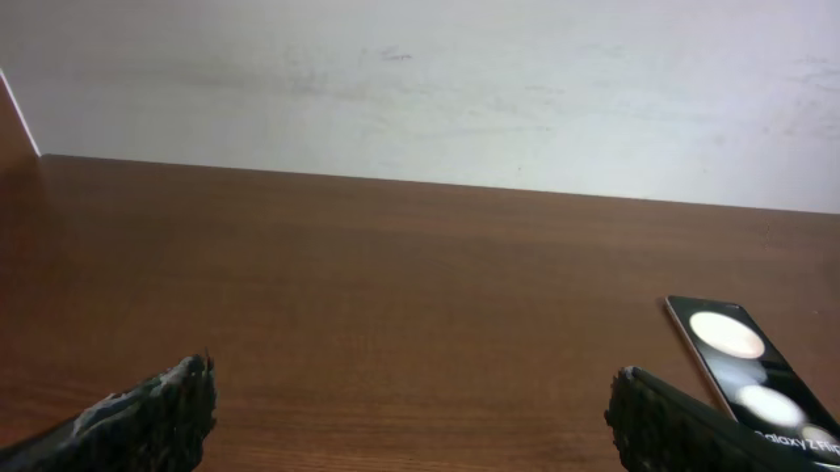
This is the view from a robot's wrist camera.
The distance separating the phone from the fingertips is 35 centimeters.
